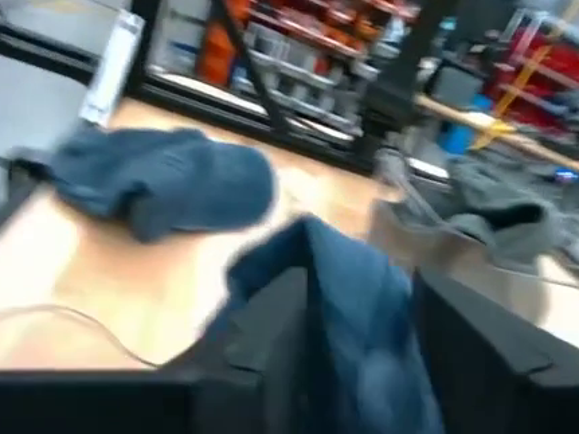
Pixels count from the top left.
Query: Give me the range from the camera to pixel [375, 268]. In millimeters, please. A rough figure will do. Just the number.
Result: 107
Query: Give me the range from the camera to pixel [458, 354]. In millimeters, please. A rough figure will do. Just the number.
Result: 76
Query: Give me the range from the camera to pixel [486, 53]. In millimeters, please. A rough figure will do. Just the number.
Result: 4256
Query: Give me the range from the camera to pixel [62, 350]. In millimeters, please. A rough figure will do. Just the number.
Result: 255
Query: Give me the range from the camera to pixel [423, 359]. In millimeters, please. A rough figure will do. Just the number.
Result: 95
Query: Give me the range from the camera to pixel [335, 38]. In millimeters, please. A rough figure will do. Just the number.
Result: 2098
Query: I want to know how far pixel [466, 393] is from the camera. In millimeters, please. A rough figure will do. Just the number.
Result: 73
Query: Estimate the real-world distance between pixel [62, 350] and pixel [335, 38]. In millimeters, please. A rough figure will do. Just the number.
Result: 2108
